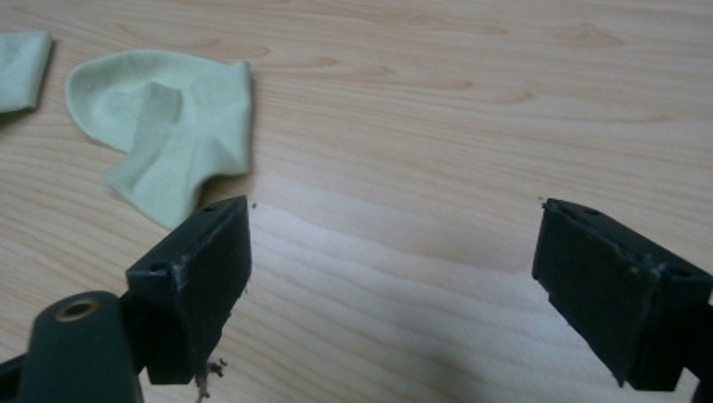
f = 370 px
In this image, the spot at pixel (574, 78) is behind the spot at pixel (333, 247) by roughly 0.049 metres.
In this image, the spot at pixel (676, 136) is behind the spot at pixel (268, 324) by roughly 0.036 metres.
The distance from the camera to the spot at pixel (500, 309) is 0.139 metres.
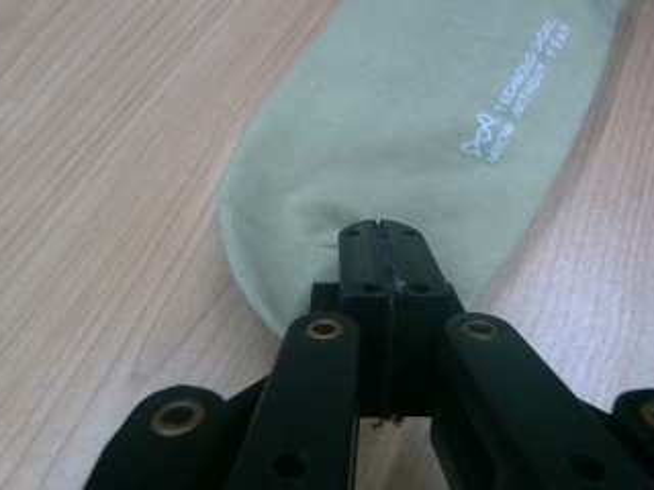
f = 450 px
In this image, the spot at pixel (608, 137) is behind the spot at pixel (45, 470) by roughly 0.026 metres.
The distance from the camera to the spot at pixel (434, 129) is 0.117 metres.
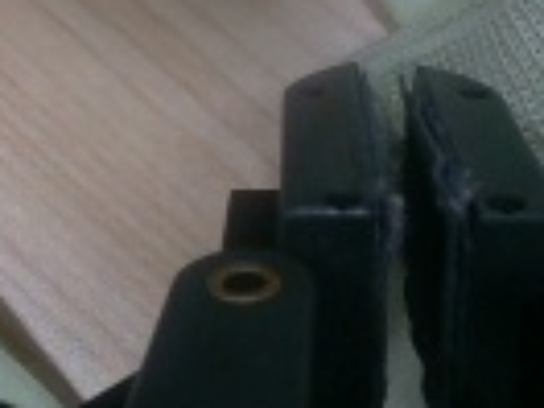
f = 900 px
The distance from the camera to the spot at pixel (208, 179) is 0.114 metres.
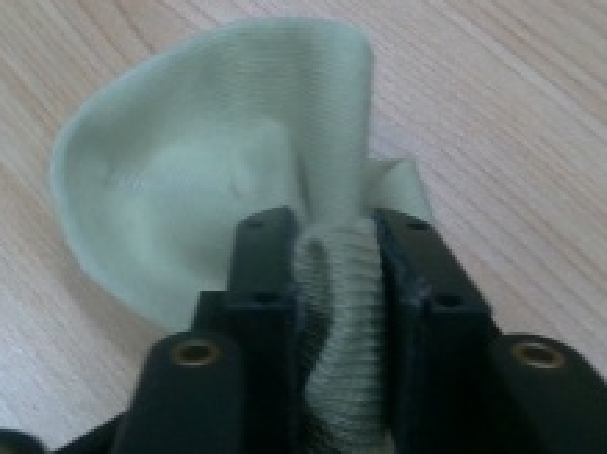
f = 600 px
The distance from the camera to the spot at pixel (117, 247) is 0.096 metres.
